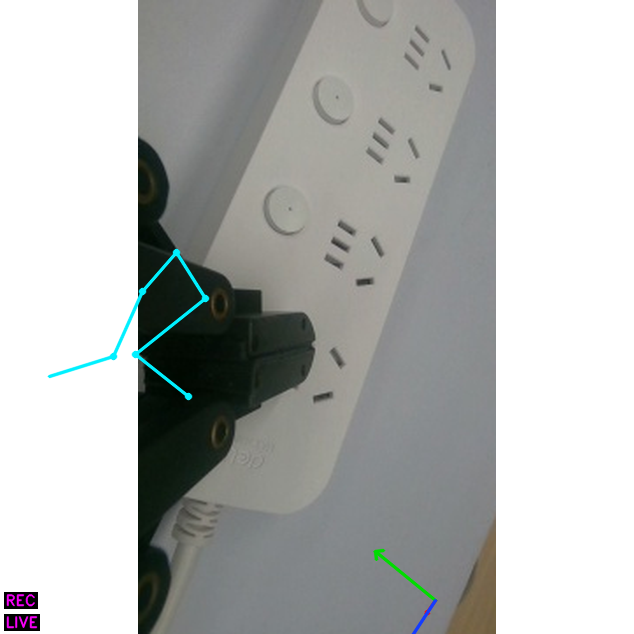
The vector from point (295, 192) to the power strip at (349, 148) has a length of 2.8 cm.
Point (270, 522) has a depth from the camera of 15.5 cm.
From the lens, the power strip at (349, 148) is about 12.6 cm away.
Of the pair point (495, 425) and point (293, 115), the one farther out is point (495, 425).
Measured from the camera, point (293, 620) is 16.3 cm away.
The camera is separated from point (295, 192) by 11.6 cm.
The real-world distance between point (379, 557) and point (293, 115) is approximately 19.4 cm.
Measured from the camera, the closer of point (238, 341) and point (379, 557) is point (238, 341).
